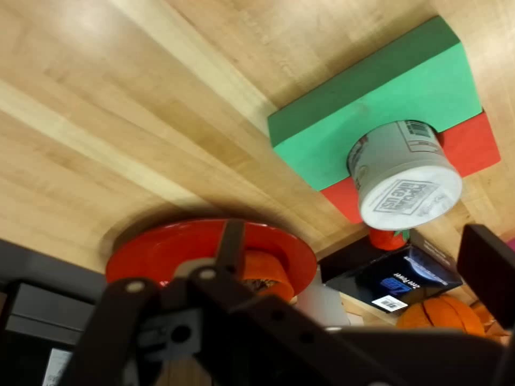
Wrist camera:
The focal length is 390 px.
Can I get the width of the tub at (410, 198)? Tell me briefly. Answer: The tub at (410, 198) is roughly 0.07 meters across.
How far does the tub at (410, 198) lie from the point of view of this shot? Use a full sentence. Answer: The distance from the camera to the tub at (410, 198) comes out to 0.30 meters.
